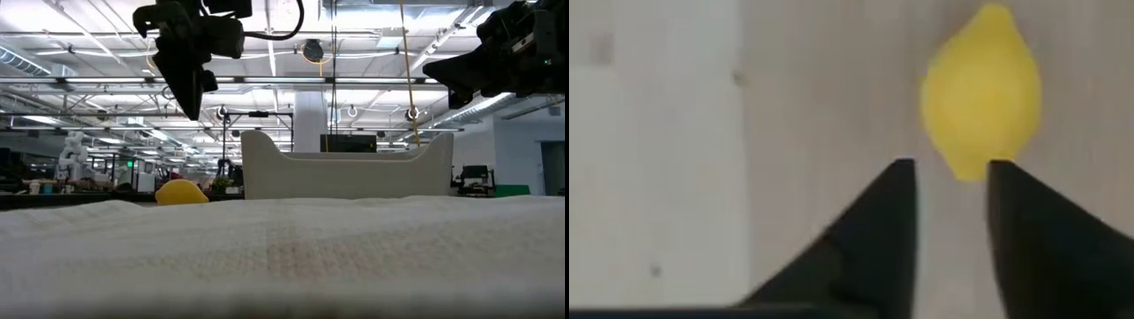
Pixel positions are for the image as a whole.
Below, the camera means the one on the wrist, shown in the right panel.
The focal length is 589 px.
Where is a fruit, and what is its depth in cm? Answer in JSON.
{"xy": [981, 97], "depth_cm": 19.7}
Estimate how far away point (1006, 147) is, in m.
0.200
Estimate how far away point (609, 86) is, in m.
0.218
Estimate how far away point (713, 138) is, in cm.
22.5
